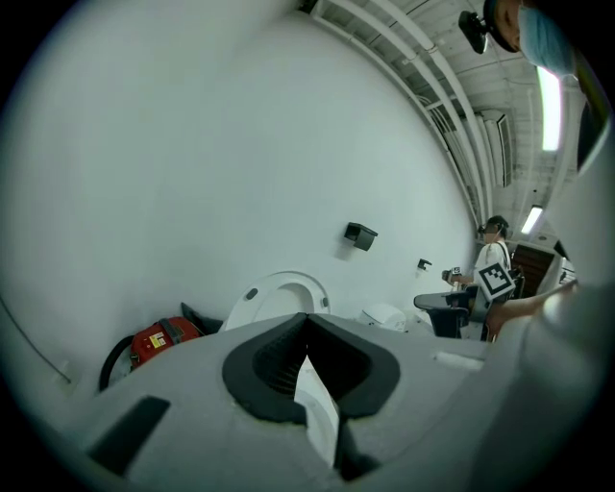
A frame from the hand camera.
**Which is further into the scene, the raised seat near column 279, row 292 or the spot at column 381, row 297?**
spot at column 381, row 297

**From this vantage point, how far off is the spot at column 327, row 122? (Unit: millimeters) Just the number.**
707

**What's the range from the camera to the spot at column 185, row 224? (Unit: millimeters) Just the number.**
561

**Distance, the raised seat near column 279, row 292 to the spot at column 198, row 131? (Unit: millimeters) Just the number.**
809

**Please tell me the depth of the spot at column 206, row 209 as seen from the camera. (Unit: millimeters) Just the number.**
587

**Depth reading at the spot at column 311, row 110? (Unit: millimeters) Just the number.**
657

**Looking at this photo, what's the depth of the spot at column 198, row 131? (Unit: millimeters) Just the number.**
483

